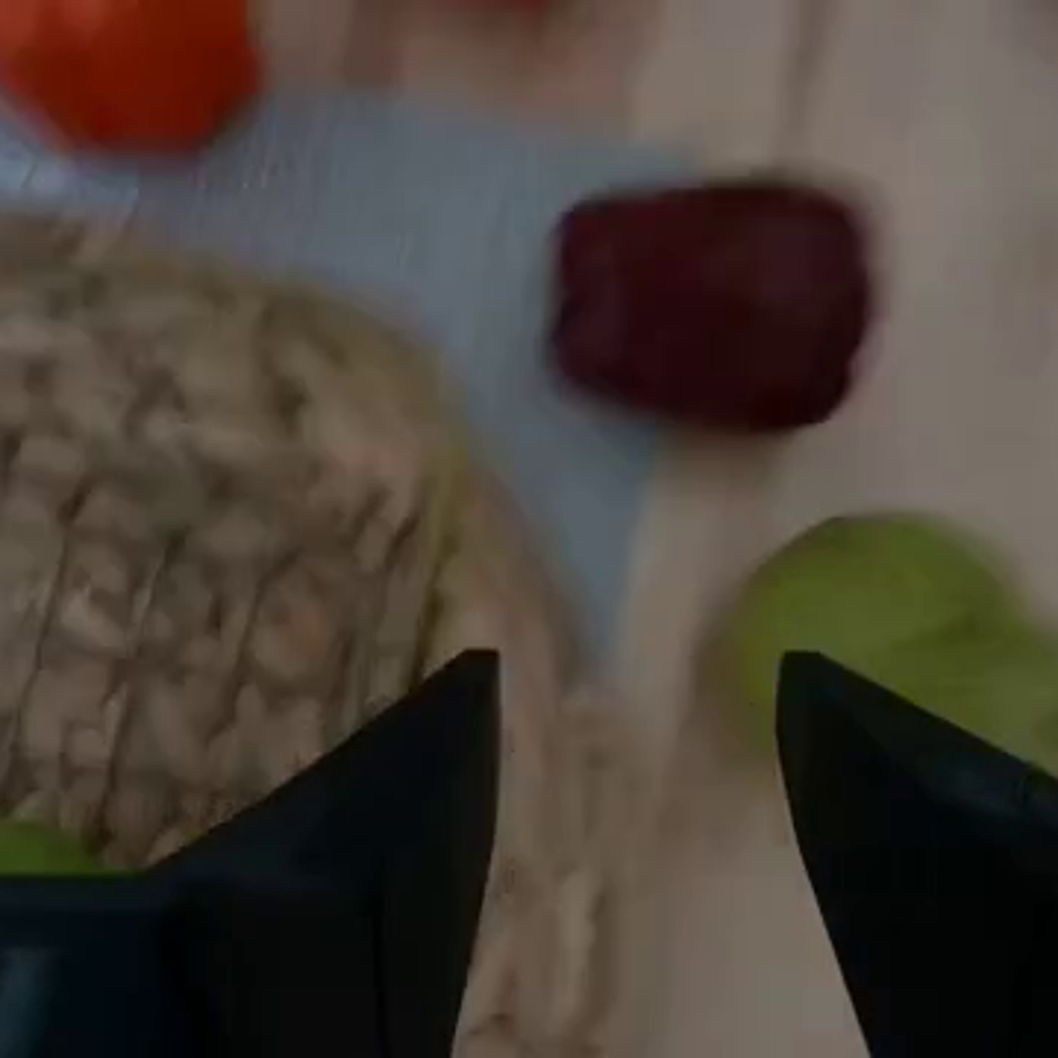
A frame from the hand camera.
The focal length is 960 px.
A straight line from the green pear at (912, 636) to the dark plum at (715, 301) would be 89 millimetres long.
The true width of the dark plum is 77 millimetres.
